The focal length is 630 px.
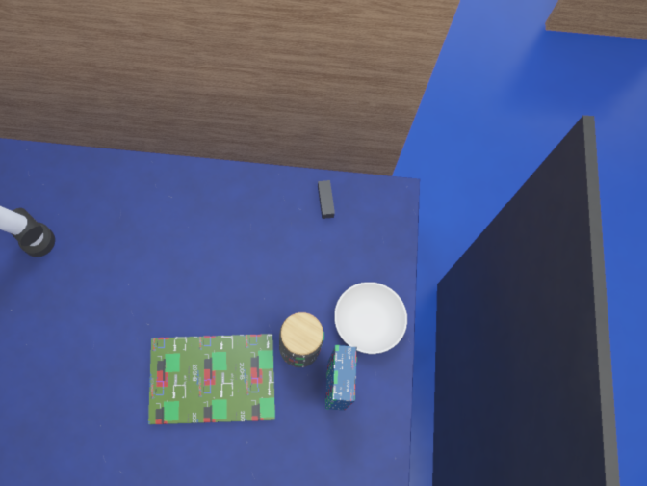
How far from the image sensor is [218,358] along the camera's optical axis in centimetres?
124.2

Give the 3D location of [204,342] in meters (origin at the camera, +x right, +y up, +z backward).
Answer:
(-0.238, -0.200, -1.250)

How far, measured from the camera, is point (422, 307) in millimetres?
2159

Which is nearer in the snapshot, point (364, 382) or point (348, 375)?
point (348, 375)

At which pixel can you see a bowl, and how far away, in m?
[371,317], 1.301 m

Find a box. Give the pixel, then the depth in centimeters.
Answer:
(341, 378), 107.9 centimeters

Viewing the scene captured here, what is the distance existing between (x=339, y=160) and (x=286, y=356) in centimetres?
85.7

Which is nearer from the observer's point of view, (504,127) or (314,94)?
(314,94)

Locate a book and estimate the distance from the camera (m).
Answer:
(211, 379), 1.227 m

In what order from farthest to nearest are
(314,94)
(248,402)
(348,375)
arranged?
(314,94) → (248,402) → (348,375)

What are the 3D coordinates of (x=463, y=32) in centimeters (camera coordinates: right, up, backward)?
(55.5, 83.7, -254.9)

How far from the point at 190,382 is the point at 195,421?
76mm

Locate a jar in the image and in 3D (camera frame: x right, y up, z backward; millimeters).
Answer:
[300, 339], at (-41, -174, -1133)

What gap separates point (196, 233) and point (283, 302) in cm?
23.9

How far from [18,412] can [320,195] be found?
74.7 cm

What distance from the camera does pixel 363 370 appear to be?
1268mm

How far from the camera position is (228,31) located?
137.0cm

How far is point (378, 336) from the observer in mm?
1289

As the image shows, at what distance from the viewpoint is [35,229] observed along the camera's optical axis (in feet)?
3.970

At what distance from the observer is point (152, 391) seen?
3.974 feet

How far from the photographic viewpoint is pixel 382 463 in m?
1.212
